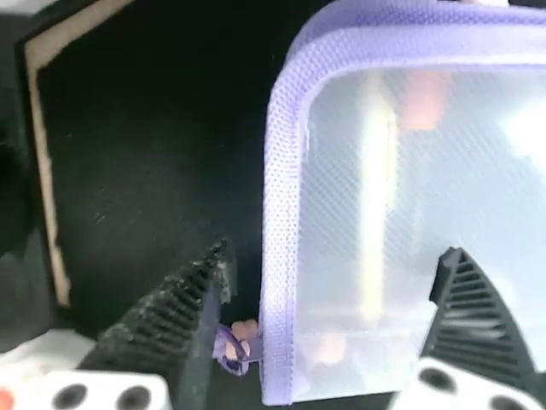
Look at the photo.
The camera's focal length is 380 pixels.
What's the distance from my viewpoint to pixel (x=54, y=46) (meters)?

0.124

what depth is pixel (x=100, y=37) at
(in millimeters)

124

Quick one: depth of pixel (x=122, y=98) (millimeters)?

130

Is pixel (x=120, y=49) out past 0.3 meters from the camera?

Nope.

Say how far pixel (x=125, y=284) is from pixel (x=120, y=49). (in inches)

3.5

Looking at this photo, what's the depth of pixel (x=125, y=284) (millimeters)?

154

